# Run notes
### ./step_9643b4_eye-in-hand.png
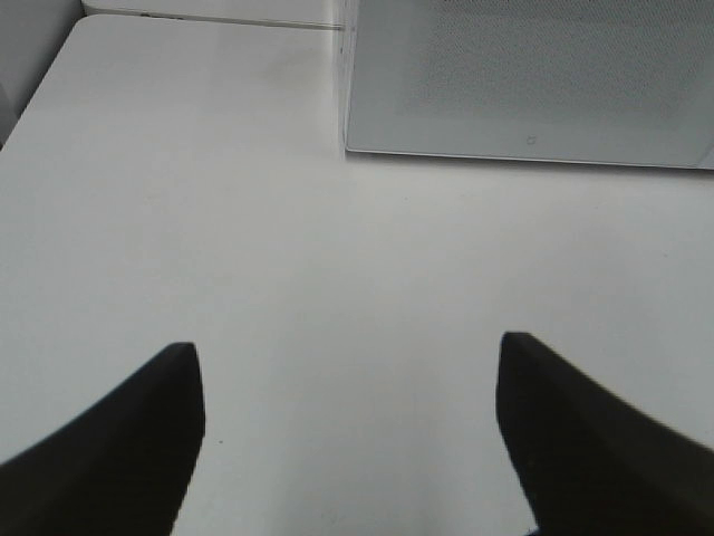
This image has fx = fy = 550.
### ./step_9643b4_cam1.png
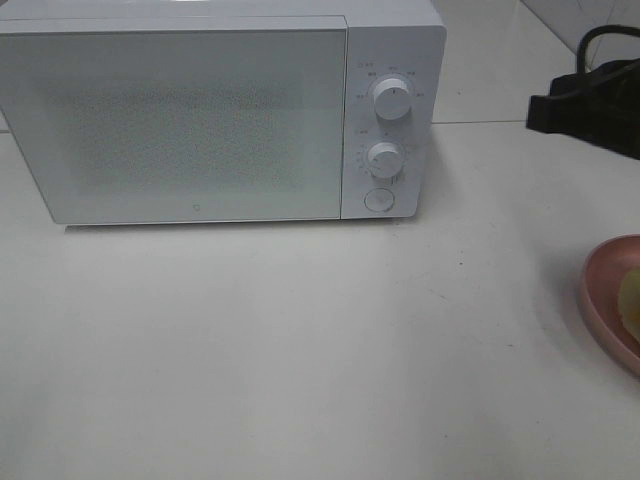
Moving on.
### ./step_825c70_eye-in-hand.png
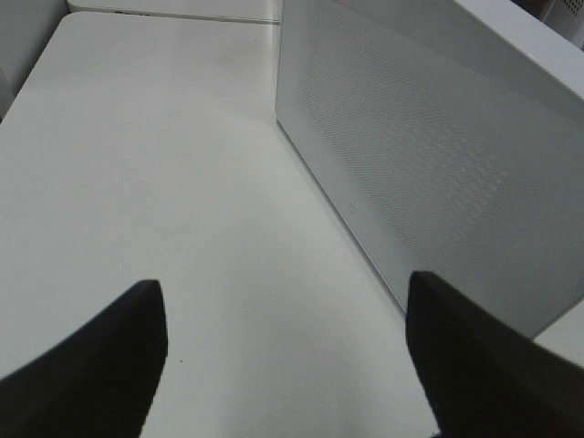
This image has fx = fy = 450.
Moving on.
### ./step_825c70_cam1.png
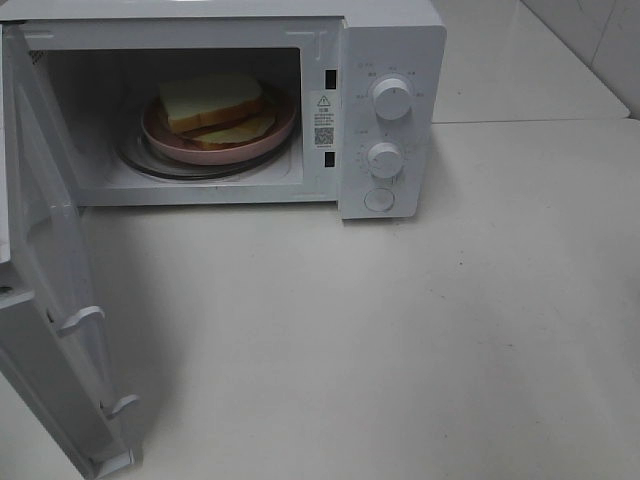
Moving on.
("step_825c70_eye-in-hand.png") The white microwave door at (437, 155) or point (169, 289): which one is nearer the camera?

white microwave door at (437, 155)

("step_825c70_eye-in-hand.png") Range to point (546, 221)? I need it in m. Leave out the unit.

0.228

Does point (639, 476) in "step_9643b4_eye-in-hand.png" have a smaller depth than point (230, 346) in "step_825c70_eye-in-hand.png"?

Yes.

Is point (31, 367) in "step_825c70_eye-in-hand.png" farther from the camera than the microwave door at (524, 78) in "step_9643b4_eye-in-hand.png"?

No.

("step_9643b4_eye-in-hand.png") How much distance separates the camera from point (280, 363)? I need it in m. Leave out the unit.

0.403

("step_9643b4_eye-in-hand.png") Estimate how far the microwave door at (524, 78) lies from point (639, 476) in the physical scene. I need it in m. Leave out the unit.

0.457

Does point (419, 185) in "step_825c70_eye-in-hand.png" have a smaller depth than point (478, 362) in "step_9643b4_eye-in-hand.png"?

Yes.

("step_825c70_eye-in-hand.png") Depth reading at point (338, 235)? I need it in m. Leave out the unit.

0.456

